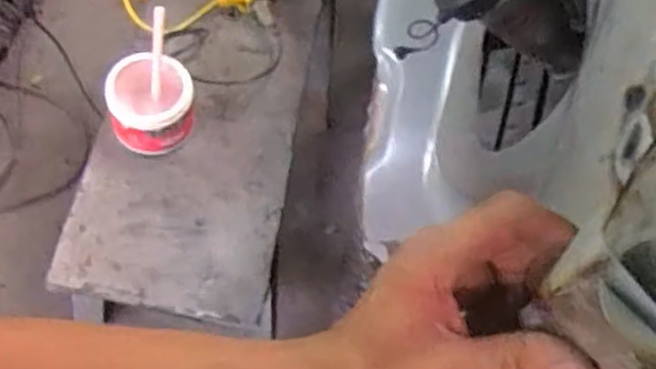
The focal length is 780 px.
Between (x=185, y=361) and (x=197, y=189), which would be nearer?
(x=185, y=361)

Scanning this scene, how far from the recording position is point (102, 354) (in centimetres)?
40.0

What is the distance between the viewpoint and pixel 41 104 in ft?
5.367

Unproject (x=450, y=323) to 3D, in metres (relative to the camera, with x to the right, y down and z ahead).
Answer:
(0.050, 0.057, 0.330)

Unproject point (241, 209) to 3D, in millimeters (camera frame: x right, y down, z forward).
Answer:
(-105, 30, 936)

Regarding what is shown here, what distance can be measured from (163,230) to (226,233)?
0.250 ft

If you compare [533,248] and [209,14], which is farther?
[209,14]

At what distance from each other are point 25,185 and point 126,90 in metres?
0.654

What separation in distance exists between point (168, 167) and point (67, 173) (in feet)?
2.322

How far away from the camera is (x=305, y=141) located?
1.707 meters

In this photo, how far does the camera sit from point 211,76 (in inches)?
39.50

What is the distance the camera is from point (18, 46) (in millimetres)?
1662

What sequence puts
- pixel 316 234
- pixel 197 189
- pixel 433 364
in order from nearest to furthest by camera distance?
pixel 433 364
pixel 197 189
pixel 316 234

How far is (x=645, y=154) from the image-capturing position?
1.037 ft

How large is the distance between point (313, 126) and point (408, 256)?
59.70 inches

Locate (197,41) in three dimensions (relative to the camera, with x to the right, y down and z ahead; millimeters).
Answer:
(-176, -192, 1028)

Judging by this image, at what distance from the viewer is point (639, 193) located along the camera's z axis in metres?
0.318

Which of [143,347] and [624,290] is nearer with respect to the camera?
[624,290]

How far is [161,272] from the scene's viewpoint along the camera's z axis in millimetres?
876

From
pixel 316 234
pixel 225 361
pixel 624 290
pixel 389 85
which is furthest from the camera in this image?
pixel 316 234

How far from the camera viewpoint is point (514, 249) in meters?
0.326

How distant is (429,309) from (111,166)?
68.7 cm

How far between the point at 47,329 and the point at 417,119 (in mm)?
441
